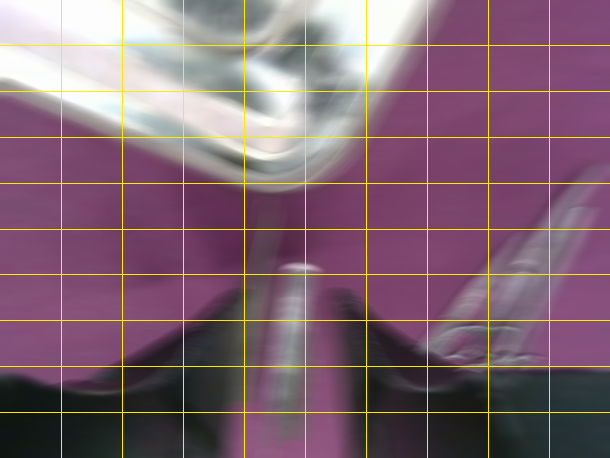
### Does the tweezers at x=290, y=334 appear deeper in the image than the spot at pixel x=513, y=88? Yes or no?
Yes.

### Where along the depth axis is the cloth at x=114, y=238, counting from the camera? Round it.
0.15 meters.

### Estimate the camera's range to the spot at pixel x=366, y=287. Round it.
0.19 meters.

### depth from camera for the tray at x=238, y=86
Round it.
0.13 meters.

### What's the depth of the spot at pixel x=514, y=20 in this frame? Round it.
0.14 meters.

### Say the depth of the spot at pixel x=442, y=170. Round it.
0.17 meters.

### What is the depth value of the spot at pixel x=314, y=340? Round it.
0.20 meters.

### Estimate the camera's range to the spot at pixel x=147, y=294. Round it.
0.16 meters.

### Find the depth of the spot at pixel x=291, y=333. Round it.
0.19 meters.

